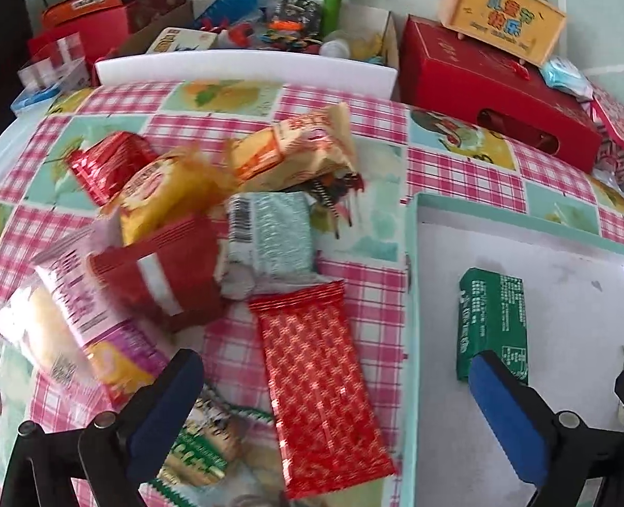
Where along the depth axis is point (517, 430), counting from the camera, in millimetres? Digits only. 64
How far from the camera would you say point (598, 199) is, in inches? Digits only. 10.5
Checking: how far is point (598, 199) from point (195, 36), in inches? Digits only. 24.7
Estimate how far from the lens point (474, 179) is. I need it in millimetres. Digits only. 263
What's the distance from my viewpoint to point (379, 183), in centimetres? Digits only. 25.7
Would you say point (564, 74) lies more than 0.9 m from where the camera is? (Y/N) N
